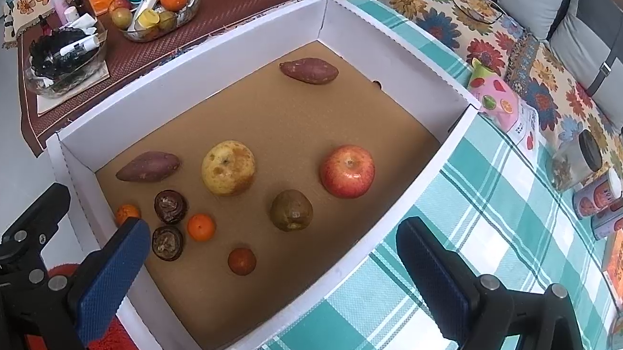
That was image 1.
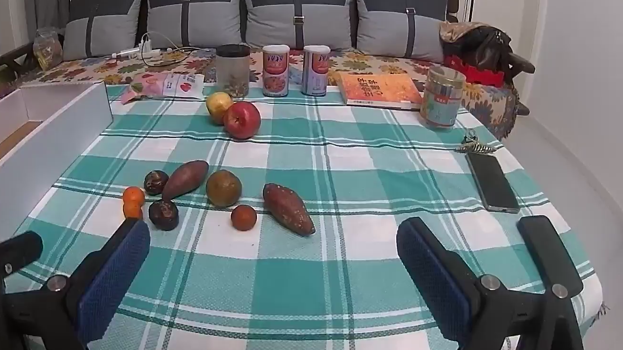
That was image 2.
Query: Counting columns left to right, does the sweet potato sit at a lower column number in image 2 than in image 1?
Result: no
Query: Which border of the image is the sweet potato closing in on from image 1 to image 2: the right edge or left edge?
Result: right edge
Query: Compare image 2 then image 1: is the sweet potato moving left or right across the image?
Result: left
